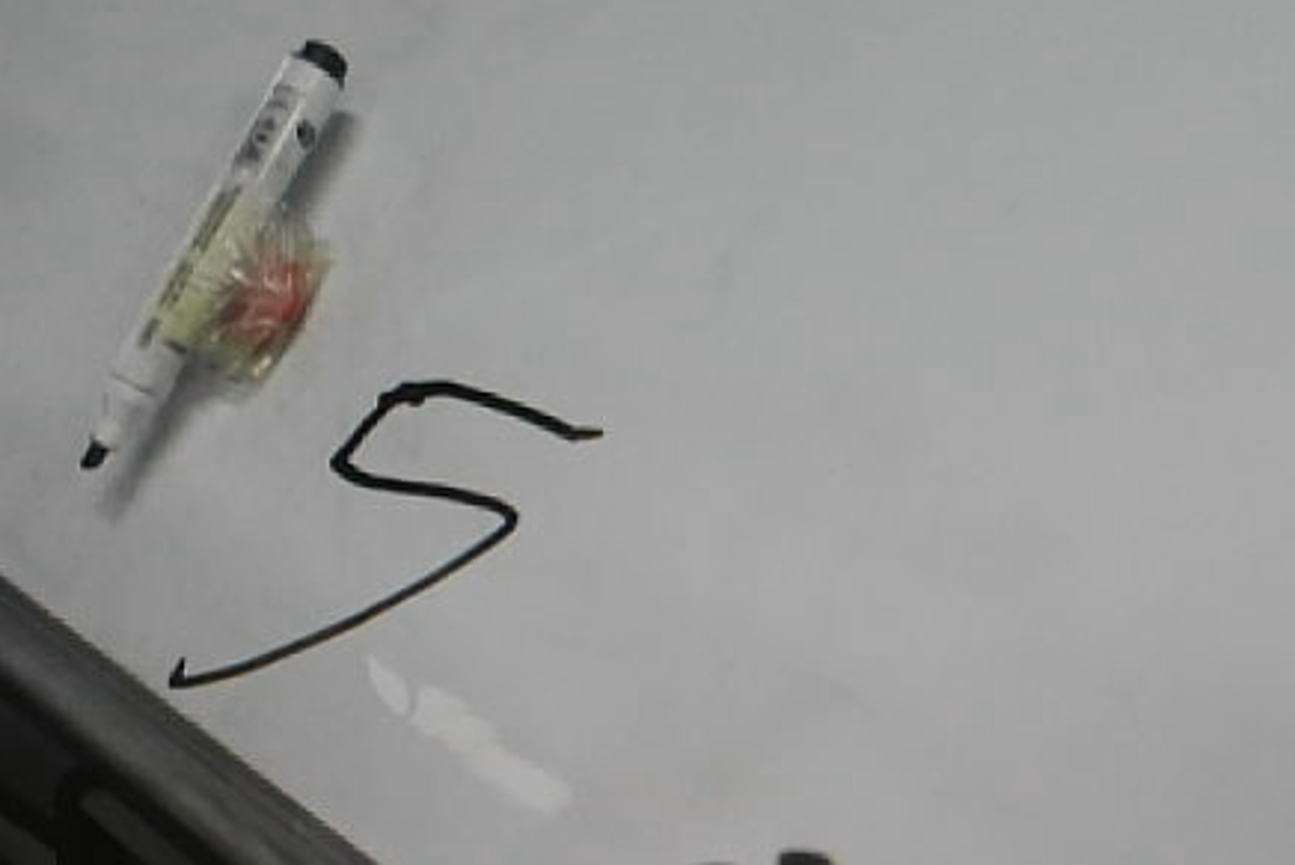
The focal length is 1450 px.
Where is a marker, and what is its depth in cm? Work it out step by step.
Position in the image: (292, 117)
Edge pixels: (93, 469), (331, 47)
Size in pixels = sqrt((331 - 93)**2 + (469 - 47)**2) = 484 px
True size ~ 13.0 cm
Distance = focal length * true size / size in pixels = 1450 * 13.0 / 484 = 38.9 cm
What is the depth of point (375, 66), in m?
0.412
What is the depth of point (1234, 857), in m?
0.269
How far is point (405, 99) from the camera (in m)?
0.405
